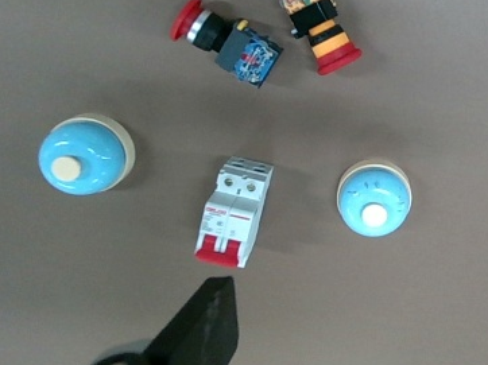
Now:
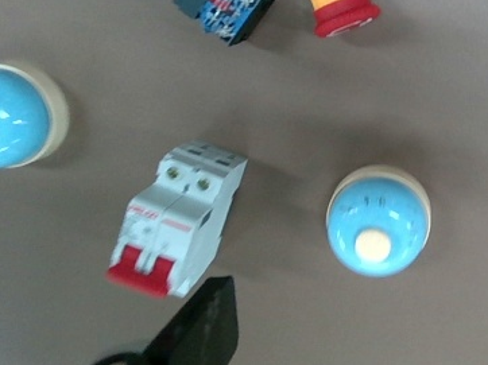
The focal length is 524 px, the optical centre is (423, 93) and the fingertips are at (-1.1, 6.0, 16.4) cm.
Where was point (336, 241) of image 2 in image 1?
[347, 216]
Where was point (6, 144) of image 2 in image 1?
[97, 176]
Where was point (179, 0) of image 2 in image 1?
[219, 60]
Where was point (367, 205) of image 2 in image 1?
[366, 188]
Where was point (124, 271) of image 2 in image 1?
[207, 252]
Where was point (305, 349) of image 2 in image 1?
[329, 297]
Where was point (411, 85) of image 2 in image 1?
[388, 100]
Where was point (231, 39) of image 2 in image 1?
[258, 83]
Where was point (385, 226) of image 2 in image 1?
[381, 201]
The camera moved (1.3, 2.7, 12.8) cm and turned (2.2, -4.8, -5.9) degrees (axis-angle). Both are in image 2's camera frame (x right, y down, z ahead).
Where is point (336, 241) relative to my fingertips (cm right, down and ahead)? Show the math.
Same point in image 1: (347, 216)
Lens distortion: small
Without the rotation = (347, 216) rotated by (-2.2, 4.8, 5.9) degrees = (378, 230)
Parallax in x = 378 - 336 = 42 px
Pixels from centre = 378 - 423 = -45 px
Depth = (focal length * move right - pixels from centre * move ahead) / parallax = (524 * 1.3 - (-45) * 12.8) / 42 = (681.2 - (-576)) / 42 = 1257.2 / 42 = 29.9 cm
Right of the camera = (x - centre x) * depth / focal length = (336 - 423) * 29.9 / 524 = -5.0 cm
Down from the camera = (y - centre y) * depth / focal length = (241 - 93) * 29.9 / 524 = 8.4 cm
Offset = (right, down, depth) - fingertips = (-5.0, 8.4, 29.9) - (-1.1, 6.0, 16.4) = (-3.9, 2.4, 13.5) cm
Is that point where the fingertips would close? no
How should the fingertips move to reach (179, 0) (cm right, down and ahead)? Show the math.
Same point in image 1: (219, 60)
Lens distortion: small
Without the rotation = (219, 60) rotated by (-2.2, 4.8, 5.9) degrees = (272, 63)
Parallax in x = 272 - 179 = 93 px
Pixels from centre = 272 - 423 = -151 px
Depth = (focal length * move right - pixels from centre * move ahead) / parallax = (524 * 1.3 - (-151) * 12.8) / 93 = (681.2 - (-1932.8)) / 93 = 2614 / 93 = 28.1 cm
Right of the camera = (x - centre x) * depth / focal length = (179 - 423) * 28.1 / 524 = -13.1 cm
Down from the camera = (y - centre y) * depth / focal length = (0 - 93) * 28.1 / 524 = -5.0 cm
Offset = (right, down, depth) - fingertips = (-13.1, -5.0, 28.1) - (-1.1, 6.0, 16.4) = (-12.0, -11.0, 11.7) cm
Is that point where the fingertips would close? no
